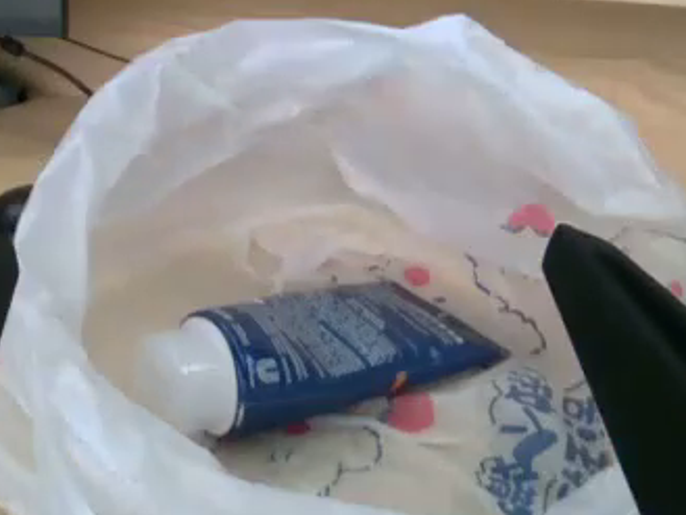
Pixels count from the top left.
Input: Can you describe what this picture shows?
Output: A blue tube with a white cap lies inside an open white plastic bag with red and dark blue printing, with black gripper fingers at the edges of the view.
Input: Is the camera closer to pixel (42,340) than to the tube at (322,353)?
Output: Yep
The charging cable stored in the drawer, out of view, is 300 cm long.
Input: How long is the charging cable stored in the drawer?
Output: The charging cable in the drawer is 300 cm long.
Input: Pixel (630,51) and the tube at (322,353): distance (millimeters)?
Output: 401
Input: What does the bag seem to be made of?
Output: Thin plastic
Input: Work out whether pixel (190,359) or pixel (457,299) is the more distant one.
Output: pixel (457,299)
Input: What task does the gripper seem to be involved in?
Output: It seems to be putting an item into a bag or taking it out.
